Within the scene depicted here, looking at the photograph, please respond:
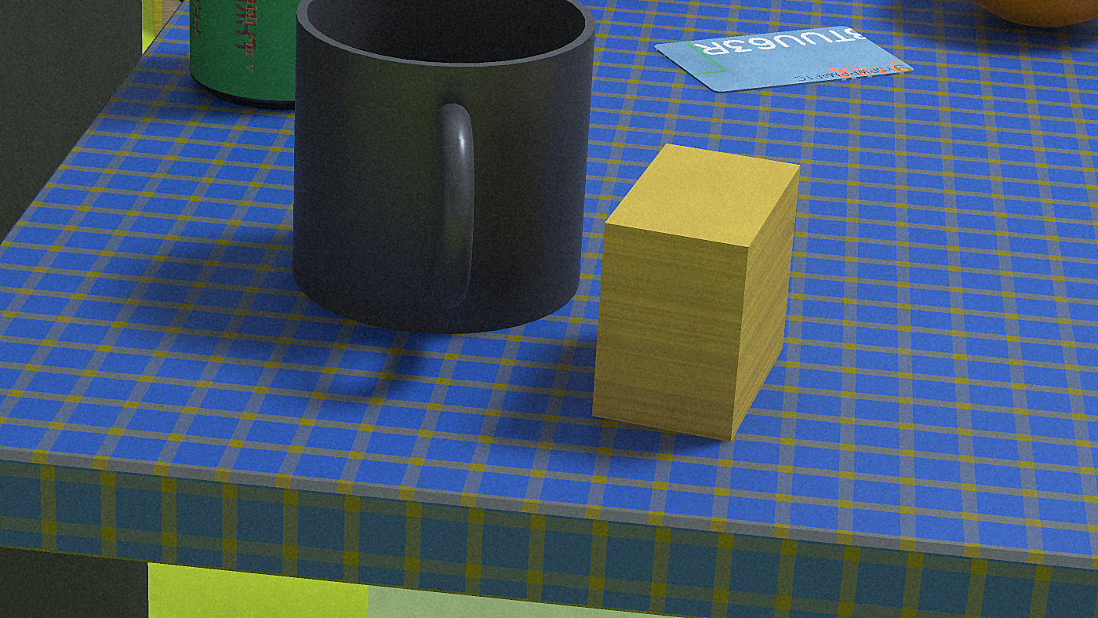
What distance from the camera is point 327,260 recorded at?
0.799m

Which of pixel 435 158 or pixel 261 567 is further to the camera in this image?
pixel 435 158

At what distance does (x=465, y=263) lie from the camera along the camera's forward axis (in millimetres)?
747

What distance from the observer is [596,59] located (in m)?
1.020

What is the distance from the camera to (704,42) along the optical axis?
1.042m

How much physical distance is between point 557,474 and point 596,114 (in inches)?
10.75

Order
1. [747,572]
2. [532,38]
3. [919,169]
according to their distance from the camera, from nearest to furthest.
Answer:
[747,572] → [532,38] → [919,169]

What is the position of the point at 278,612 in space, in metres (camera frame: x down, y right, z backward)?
(0.217, -0.193, -1.925)

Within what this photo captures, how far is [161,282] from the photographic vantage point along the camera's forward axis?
81.7 cm

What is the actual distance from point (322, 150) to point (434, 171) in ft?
0.120

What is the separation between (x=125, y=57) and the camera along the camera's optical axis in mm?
1501

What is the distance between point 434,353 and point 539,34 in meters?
0.114

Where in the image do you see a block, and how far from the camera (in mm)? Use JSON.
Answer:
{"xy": [694, 291], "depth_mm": 727}

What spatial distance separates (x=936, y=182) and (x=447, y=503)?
287mm

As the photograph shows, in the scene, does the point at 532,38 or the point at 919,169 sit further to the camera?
the point at 919,169

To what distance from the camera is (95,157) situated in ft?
2.971

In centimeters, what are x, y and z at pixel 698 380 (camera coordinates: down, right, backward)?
(2.0, 4.1, -73.7)

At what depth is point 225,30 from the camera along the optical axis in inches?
37.13
